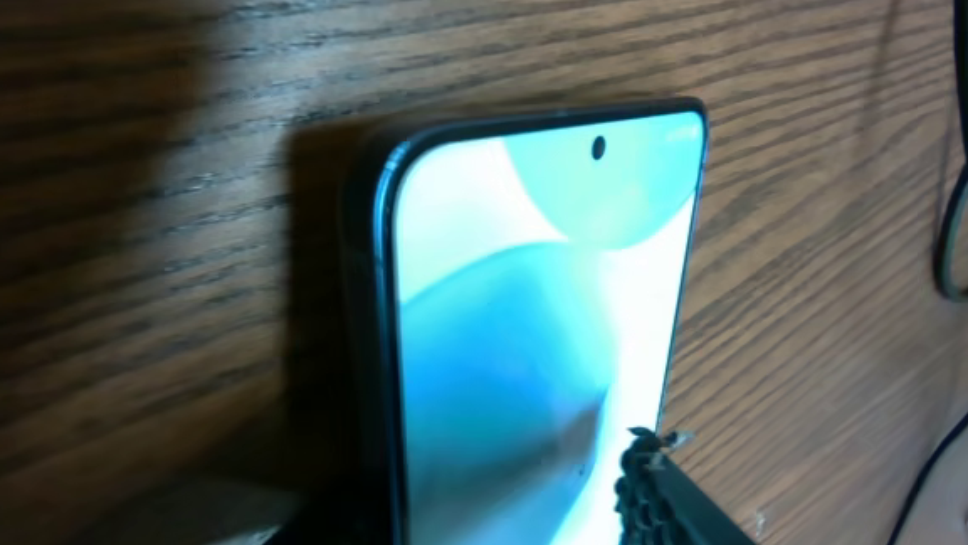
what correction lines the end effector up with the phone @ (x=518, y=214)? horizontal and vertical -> 0.5cm to the right and 4.8cm up to line up with the phone @ (x=518, y=214).
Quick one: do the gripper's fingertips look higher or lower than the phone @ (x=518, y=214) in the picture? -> The gripper's fingertips are lower in the picture.
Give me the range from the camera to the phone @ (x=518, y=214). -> 7.3cm.
